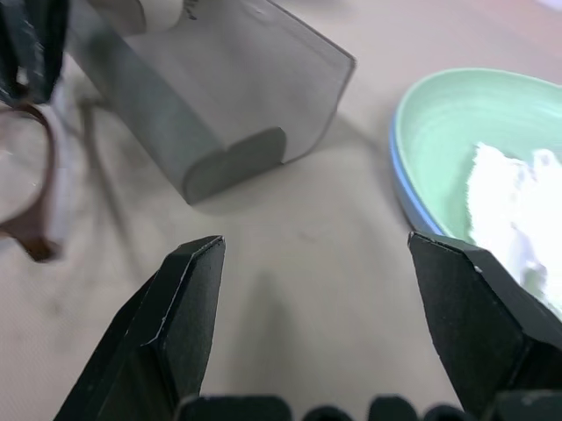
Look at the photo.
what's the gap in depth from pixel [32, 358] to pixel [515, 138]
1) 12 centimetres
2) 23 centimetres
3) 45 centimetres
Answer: 1) 12 centimetres
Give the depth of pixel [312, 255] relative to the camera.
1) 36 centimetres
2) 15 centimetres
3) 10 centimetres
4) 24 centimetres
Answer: 2) 15 centimetres
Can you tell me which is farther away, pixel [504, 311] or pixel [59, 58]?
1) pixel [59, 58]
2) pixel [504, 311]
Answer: 1) pixel [59, 58]
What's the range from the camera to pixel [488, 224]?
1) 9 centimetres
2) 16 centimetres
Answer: 2) 16 centimetres
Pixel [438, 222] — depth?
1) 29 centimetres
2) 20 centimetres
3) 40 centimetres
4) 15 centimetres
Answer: 4) 15 centimetres
